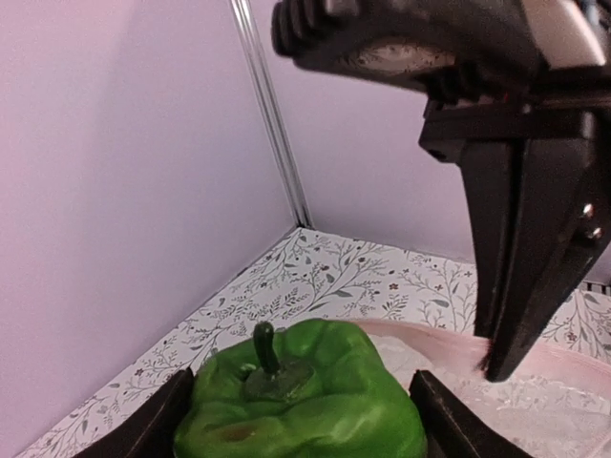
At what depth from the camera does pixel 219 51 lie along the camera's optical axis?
0.600 meters

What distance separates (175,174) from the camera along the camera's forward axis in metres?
0.576

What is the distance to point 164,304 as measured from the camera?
0.586 meters

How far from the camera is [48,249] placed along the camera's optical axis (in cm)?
41.1

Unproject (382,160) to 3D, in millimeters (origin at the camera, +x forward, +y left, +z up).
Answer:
(619, -157, 125)

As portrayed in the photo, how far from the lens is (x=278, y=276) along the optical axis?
25.74 inches

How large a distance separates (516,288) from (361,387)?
5.5cm

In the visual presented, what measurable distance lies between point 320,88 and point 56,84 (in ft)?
1.603

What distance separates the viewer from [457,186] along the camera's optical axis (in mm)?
542

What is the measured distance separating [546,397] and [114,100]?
77.2 centimetres

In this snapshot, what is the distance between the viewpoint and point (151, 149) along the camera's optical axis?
1.743ft

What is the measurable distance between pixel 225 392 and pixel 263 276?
591mm

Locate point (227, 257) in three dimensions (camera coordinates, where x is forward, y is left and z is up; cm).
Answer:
(69.2, 16.3, -7.1)

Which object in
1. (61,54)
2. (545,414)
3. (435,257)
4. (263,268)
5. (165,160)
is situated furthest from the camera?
(263,268)

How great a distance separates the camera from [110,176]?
1.579 feet

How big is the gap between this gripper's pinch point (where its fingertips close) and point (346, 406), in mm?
29

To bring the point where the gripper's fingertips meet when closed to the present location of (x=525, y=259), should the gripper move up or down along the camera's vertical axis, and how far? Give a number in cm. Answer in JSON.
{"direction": "up", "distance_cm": 4.2}

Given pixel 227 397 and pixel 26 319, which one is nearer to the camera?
pixel 227 397

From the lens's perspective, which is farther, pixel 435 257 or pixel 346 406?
pixel 435 257

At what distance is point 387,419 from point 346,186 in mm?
663

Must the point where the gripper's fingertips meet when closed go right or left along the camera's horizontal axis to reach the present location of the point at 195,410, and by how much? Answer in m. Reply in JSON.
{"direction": "left", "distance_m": 0.030}

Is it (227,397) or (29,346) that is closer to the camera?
(227,397)

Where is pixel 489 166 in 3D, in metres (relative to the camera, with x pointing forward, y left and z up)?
(0.092, -0.060, 0.019)

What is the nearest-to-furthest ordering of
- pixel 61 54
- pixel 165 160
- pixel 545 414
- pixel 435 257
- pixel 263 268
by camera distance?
pixel 545 414 → pixel 61 54 → pixel 165 160 → pixel 435 257 → pixel 263 268

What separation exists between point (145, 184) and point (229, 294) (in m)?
0.273

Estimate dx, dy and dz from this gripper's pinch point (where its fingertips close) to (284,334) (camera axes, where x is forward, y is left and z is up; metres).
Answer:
(0.007, 0.006, 0.017)

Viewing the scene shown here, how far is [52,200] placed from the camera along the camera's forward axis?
1.343 ft
